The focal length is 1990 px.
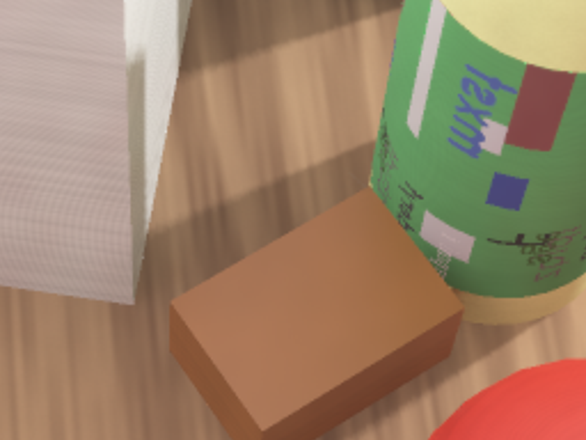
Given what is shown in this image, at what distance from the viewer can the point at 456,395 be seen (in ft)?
1.55

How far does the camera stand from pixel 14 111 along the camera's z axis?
405mm

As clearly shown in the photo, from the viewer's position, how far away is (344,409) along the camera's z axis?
1.510ft

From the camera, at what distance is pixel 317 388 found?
0.44 metres

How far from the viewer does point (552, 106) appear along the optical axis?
1.289ft

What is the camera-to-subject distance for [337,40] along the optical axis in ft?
1.70

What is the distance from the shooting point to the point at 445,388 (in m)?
0.47
